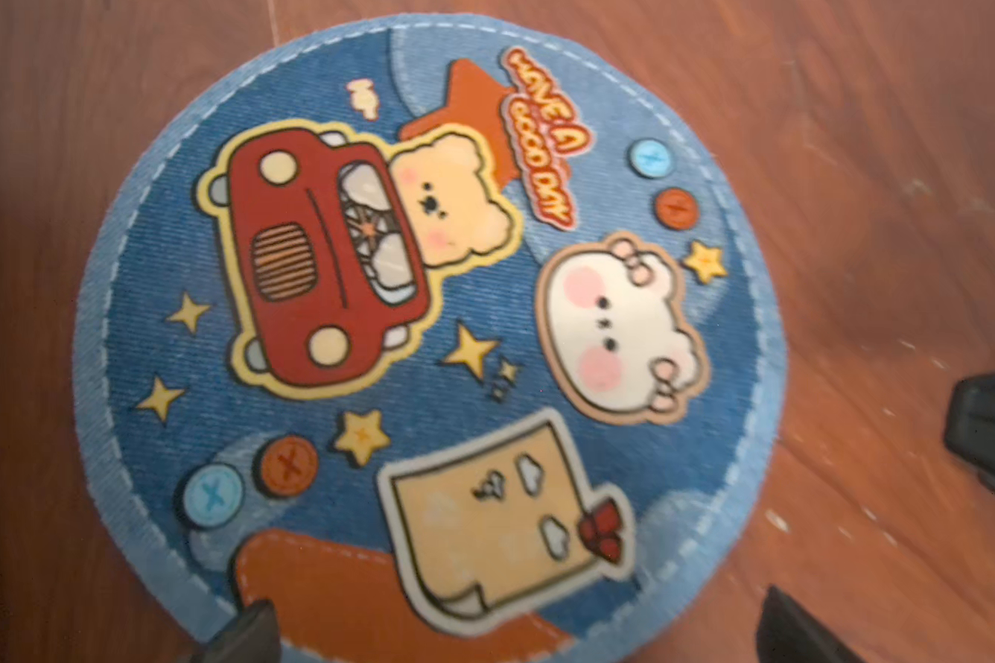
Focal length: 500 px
> Verify: TCP axis passes within 1 cm of the blue coaster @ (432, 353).
no
> What's the depth to the blue coaster? A rough figure will do.
about 13 cm
